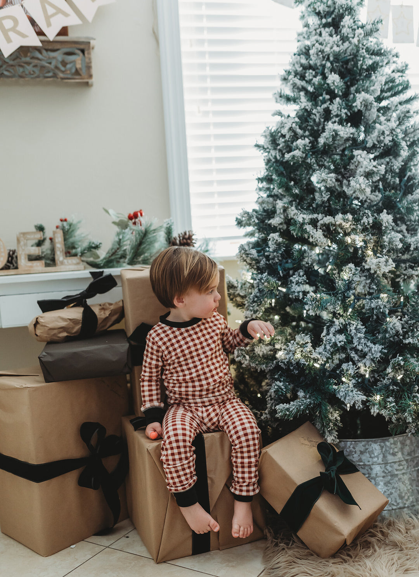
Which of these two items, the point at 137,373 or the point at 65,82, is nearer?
the point at 137,373

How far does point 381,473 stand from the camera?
1.19 metres

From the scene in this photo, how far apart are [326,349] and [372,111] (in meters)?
0.64

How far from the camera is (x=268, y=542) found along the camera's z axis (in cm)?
118

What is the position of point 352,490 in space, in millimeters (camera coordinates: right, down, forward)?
(340, 479, 1071)

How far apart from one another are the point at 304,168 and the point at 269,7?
99cm

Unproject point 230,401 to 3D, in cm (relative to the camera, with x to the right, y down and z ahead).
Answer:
(6, 31, 125)

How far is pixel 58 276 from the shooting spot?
1430 mm

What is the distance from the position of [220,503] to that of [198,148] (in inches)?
51.4

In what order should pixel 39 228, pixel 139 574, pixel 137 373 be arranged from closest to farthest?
pixel 139 574 < pixel 137 373 < pixel 39 228

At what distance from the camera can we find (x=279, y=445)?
1.14 m

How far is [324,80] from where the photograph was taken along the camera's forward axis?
124 centimetres

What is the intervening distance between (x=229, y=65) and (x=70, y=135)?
0.70 metres

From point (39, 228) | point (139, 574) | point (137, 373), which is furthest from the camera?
point (39, 228)

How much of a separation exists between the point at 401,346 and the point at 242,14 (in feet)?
4.72

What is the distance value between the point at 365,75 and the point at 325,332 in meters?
0.71

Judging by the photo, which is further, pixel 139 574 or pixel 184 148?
pixel 184 148

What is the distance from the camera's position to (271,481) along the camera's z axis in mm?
1107

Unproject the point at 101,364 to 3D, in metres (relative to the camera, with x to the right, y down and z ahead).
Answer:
(-0.28, 0.20, 1.17)

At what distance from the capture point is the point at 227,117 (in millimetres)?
1841

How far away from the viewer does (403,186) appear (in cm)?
122

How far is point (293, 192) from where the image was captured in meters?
1.26

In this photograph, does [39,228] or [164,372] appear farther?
[39,228]
